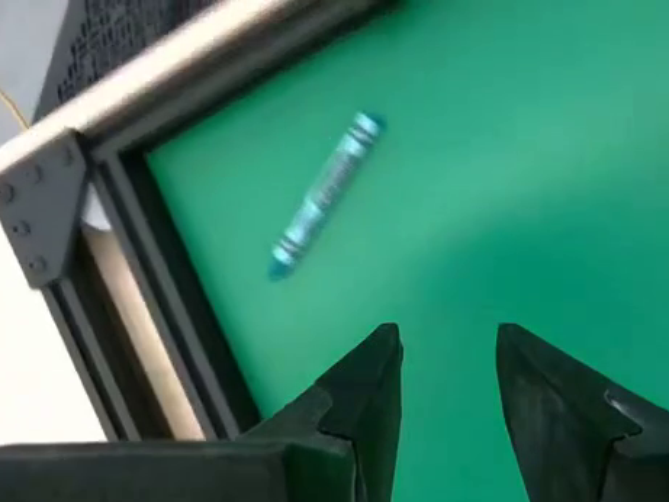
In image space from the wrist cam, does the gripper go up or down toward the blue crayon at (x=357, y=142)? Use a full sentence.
To point straight at the blue crayon, the robot's hand shifts in its camera picture up.
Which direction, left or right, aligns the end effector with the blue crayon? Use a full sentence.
The blue crayon is positioned to the gripper's left.
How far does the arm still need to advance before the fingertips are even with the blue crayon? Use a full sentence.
The along-axis distance from the fingertips to the blue crayon works out to 12.9 cm.
